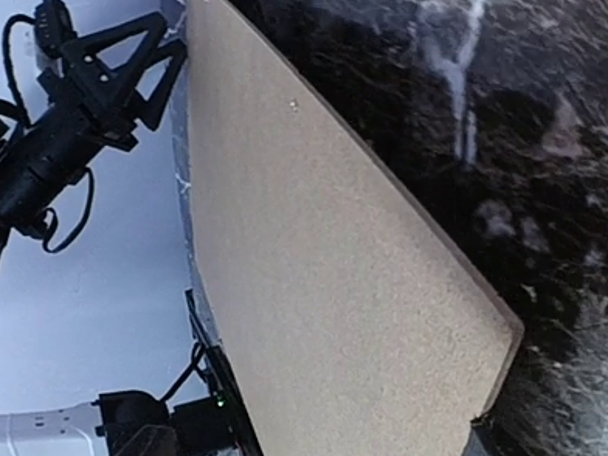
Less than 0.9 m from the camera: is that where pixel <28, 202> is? Yep.
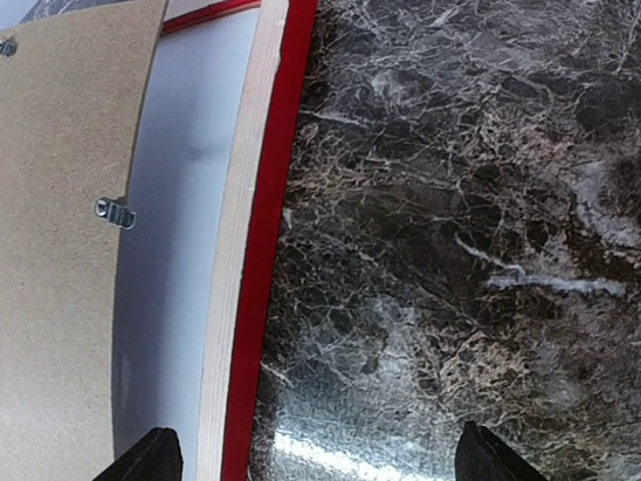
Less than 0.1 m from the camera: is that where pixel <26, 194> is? Nope.
